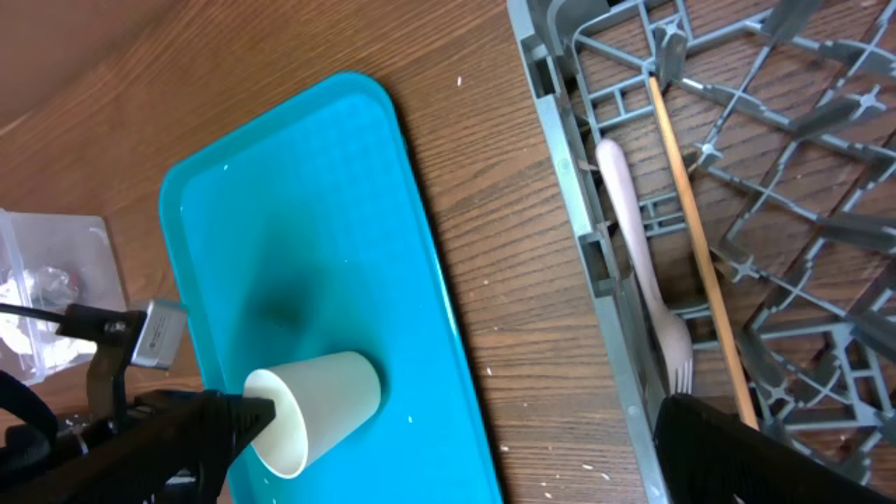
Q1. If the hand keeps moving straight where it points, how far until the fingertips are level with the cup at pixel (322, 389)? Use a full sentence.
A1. The forward distance from the fingertips along the tool axis to the cup at pixel (322, 389) is 18.0 centimetres.

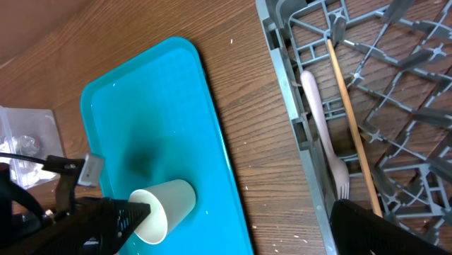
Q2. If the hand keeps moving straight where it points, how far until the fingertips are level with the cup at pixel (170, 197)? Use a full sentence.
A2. The forward distance from the fingertips along the tool axis to the cup at pixel (170, 197) is 17.9 centimetres.

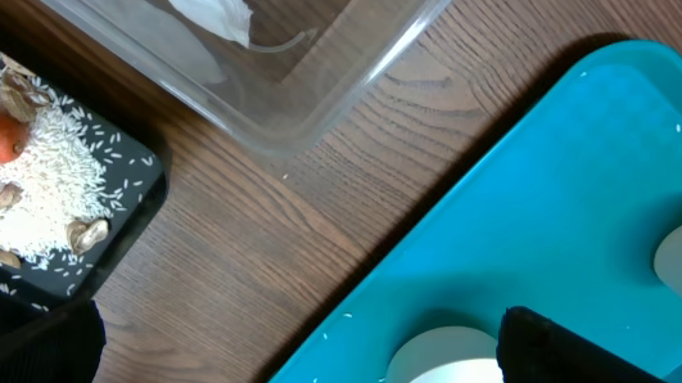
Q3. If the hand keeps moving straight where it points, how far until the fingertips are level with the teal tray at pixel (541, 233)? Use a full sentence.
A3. The forward distance from the fingertips along the tool axis to the teal tray at pixel (541, 233) is 17.9 centimetres.

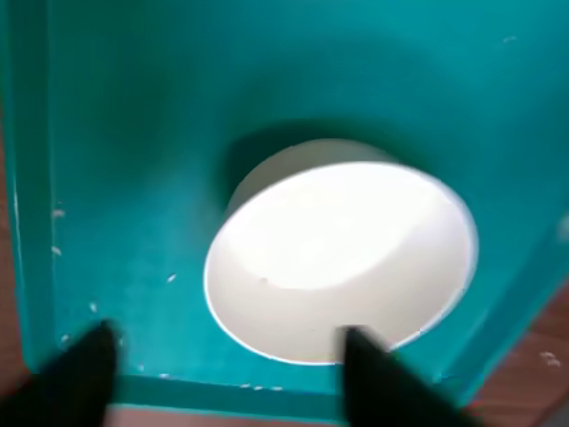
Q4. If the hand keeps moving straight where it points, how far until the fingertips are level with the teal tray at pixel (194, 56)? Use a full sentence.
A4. The forward distance from the fingertips along the tool axis to the teal tray at pixel (194, 56) is 12.2 centimetres.

